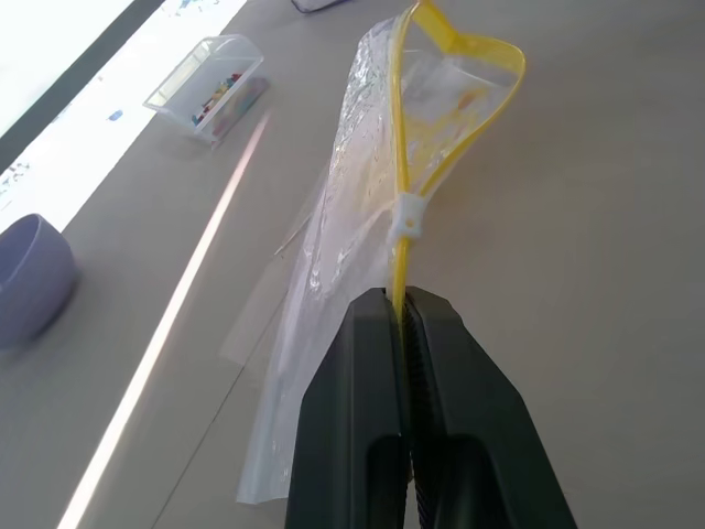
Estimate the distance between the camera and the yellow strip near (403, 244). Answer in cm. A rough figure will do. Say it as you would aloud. nine centimetres
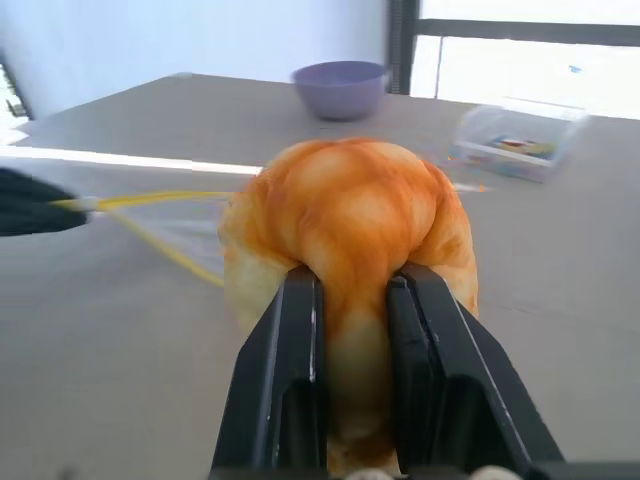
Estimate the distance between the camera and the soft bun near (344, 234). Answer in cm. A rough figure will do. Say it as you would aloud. eight centimetres
